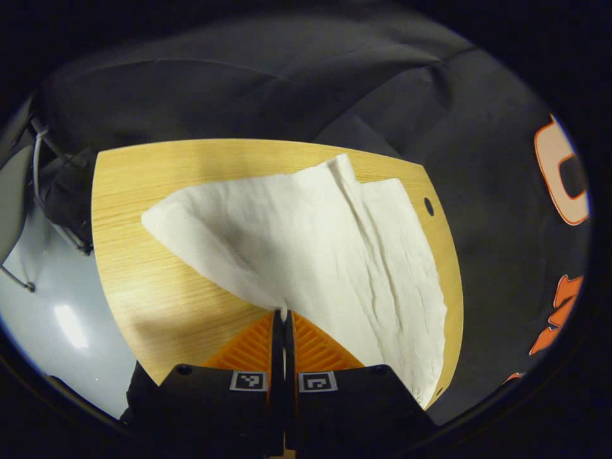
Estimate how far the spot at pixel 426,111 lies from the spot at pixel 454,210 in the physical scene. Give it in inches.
13.6 inches.

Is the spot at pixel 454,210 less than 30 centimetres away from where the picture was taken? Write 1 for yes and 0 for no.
0

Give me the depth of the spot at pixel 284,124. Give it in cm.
59.1 centimetres.

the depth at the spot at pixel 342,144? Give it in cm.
67.3 centimetres.

